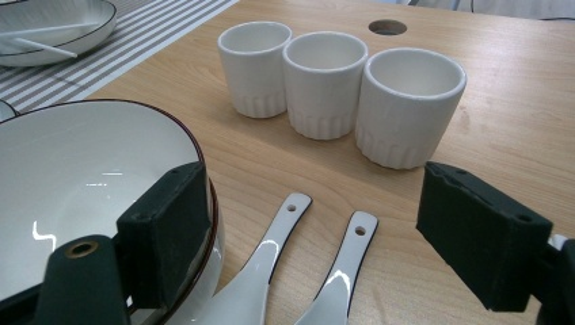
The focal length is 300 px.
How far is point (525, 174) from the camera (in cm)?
21.4
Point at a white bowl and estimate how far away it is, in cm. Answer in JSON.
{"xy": [33, 14], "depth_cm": 33.9}
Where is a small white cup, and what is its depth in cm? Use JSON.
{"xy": [414, 81], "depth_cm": 22.1}
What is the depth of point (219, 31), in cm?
41.3
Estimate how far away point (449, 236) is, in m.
0.082
